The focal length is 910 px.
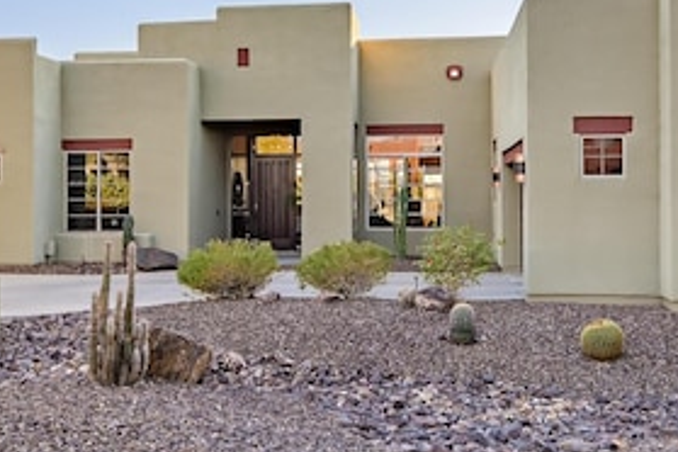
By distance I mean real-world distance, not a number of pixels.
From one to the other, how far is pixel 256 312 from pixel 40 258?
8.37 metres

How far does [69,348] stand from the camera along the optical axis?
8.28 meters

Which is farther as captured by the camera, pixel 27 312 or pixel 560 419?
pixel 27 312

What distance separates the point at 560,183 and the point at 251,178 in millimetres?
10762

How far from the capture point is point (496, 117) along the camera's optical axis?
17.3m

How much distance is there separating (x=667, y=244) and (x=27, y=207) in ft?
35.7

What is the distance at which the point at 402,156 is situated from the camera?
19.6m

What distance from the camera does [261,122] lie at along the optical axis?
19389 millimetres

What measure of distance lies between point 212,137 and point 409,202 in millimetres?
4426

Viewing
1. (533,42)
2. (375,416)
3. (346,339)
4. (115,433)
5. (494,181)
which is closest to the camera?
(115,433)

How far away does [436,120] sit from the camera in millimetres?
19383

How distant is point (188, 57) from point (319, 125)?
10.2ft

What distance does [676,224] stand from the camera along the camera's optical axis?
11136 mm

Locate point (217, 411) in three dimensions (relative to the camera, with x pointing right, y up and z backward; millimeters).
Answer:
(-686, -1038, -5092)

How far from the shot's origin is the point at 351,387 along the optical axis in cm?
759

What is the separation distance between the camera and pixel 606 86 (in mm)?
11633

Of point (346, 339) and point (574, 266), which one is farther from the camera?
point (574, 266)

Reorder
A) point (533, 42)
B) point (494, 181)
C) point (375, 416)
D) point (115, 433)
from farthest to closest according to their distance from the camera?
point (494, 181), point (533, 42), point (375, 416), point (115, 433)

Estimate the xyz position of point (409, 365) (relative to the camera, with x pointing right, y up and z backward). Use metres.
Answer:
(0.62, -1.25, -8.30)

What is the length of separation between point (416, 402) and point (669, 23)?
6.28m

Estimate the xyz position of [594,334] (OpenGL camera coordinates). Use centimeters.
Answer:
(235, -100, -870)

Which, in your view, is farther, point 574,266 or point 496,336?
point 574,266

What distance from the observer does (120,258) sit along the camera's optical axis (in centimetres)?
1672
